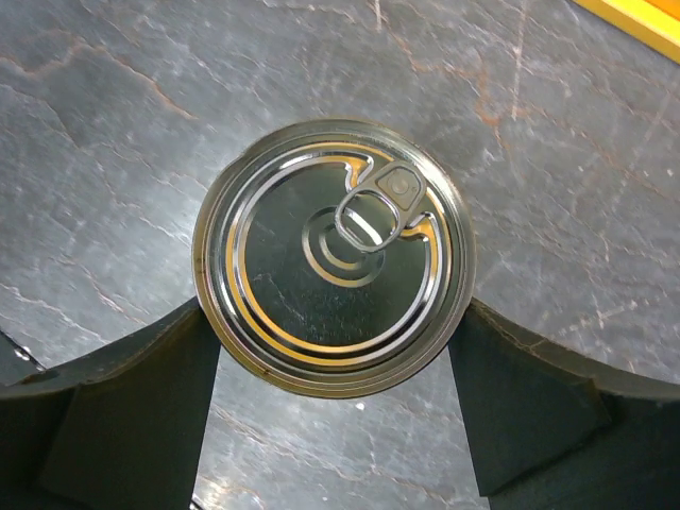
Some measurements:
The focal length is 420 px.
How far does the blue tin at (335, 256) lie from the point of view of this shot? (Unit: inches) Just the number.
5.0
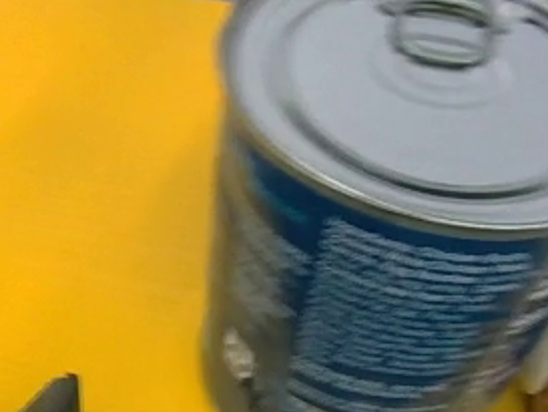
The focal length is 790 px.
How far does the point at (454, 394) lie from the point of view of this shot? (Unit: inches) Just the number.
6.8
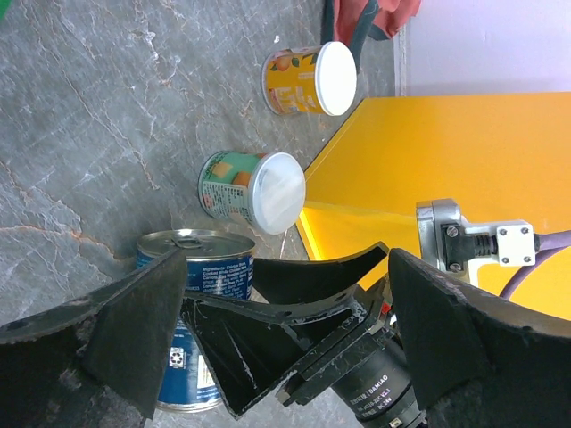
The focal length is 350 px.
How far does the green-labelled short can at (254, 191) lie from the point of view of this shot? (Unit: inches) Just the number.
10.4
